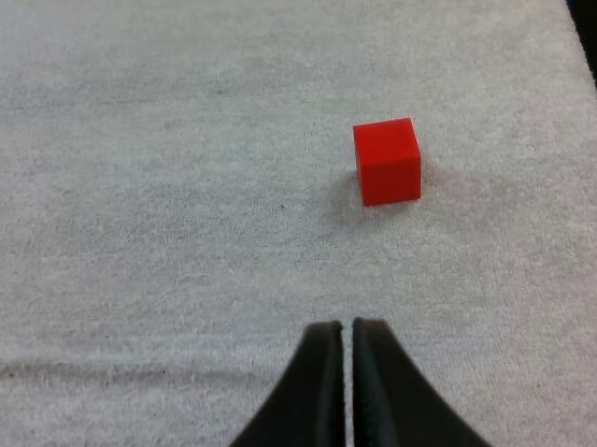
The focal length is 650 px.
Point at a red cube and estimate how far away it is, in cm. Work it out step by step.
Position in the image: (387, 152)
Endpoints: (383, 121), (394, 201)
Apparent span = √((394 − 383)² + (201 − 121)²) = 81 px
Real span ≈ 5.2 cm
Depth = focal length × real span ÷ apparent span = 650 × 5.2 ÷ 81 = 41.7 cm
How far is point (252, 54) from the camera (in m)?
0.561
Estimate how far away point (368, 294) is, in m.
0.381
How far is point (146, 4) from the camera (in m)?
0.630
